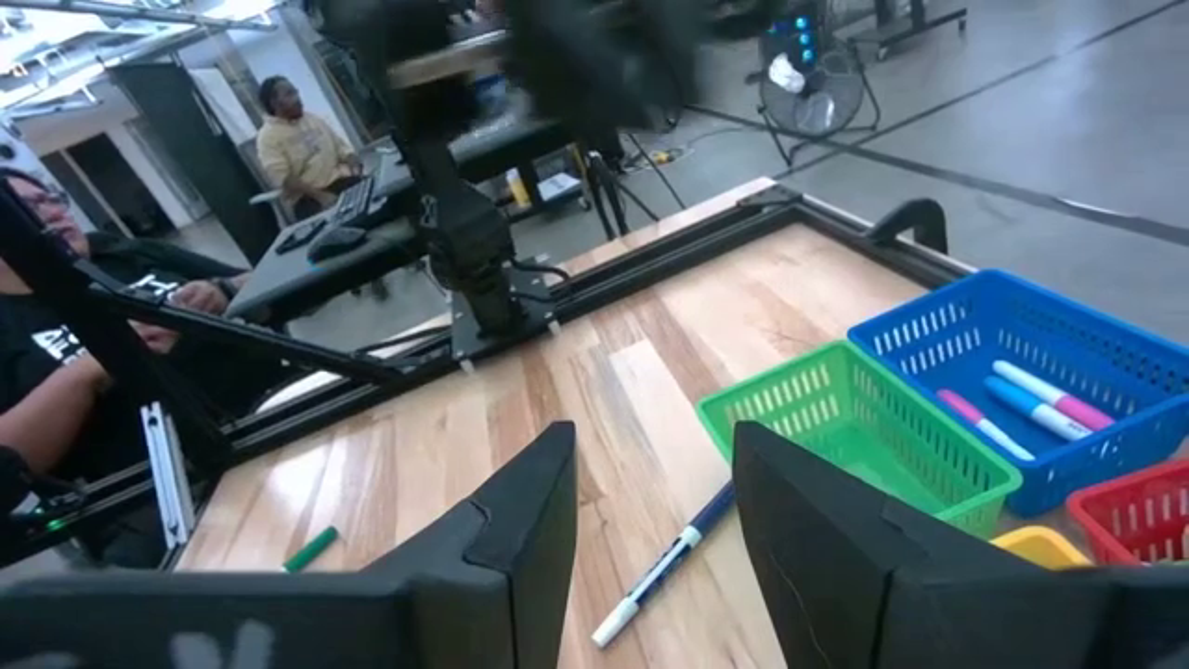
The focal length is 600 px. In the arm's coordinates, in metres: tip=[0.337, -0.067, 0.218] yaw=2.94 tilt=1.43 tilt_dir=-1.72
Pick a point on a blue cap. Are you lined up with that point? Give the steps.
Blue cap: pixel (1009, 393)
Where the gripper would land if lowered vertically: below the picture
Offset right in the picture ≈ 0.195 m
Offset up in the picture ≈ 0.227 m
Picture right, in the arm's axes = (cos(yaw), sin(yaw)) = (cos(2.94), sin(2.94)) = (-0.980, 0.200)
Picture up, in the arm's axes = (-sin(yaw), cos(yaw)) = (-0.200, -0.980)
Move = offset right · picture right + offset up · picture up = 0.195 · (-0.980, 0.200) + 0.227 · (-0.200, -0.980) = (-0.236, -0.183) m
New position = tip + move = (0.337, -0.067) + (-0.236, -0.183) = (0.101, -0.250) m
Distance to move = √((-0.236)² + (-0.183)²) = 0.299 m
Lined up (within 0.02 m)? 0.299 ≥ 0.02, so no
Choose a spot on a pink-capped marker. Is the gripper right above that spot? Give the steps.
Pink-capped marker: pixel (1046, 391)
Where the gripper would land if lowered vertically: below the picture
Offset right in the picture ≈ 0.209 m
Offset up in the picture ≈ 0.215 m
Picture right, in the arm's axes = (cos(yaw), sin(yaw)) = (cos(2.94), sin(2.94)) = (-0.980, 0.200)
Picture up, in the arm's axes = (-sin(yaw), cos(yaw)) = (-0.200, -0.980)
Move = offset right · picture right + offset up · picture up = 0.209 · (-0.980, 0.200) + 0.215 · (-0.200, -0.980) = (-0.248, -0.169) m
New position = tip + move = (0.337, -0.067) + (-0.248, -0.169) = (0.089, -0.236) m
Distance to move = √((-0.248)² + (-0.169)²) = 0.300 m
Lined up (within 0.02 m)? 0.300 ≥ 0.02, so no
